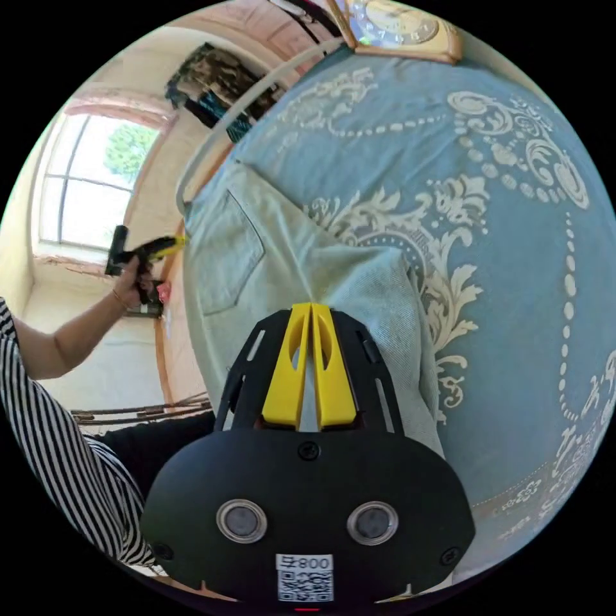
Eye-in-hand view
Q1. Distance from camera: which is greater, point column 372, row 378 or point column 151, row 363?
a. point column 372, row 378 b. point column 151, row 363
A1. b.

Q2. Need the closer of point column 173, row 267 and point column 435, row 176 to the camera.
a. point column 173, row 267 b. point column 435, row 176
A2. b.

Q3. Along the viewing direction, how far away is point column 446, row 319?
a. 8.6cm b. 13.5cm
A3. a.

